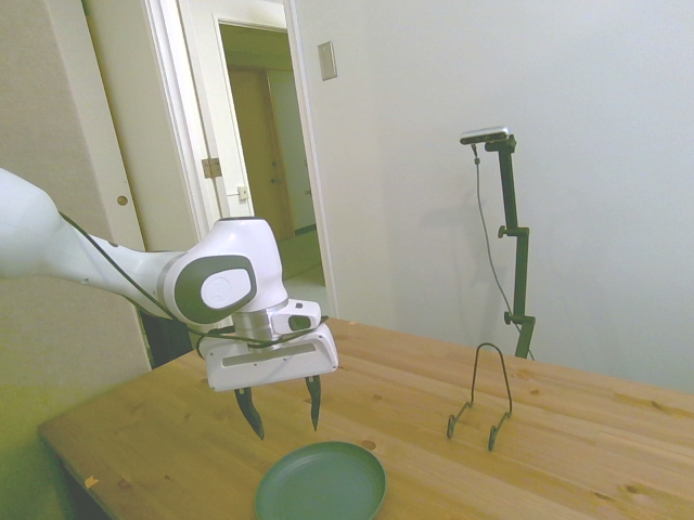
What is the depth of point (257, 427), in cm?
66.8
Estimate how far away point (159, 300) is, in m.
0.543
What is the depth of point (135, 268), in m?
0.582
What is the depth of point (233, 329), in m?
0.641
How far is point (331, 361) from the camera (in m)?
0.643
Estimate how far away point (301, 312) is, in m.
0.621
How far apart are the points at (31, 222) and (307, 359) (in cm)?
38.3
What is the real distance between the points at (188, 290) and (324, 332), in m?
0.207
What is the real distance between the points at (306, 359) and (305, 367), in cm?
1.4
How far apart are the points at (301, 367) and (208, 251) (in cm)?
22.6
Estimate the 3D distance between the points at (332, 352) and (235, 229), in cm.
22.8
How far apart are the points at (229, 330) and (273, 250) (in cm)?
14.3
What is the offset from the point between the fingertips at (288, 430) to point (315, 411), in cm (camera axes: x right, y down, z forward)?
4.3, -3.7, -1.7
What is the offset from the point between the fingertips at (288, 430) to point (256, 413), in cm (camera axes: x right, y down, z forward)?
-4.7, -3.5, -2.0
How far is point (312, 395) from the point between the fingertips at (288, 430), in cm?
7.7
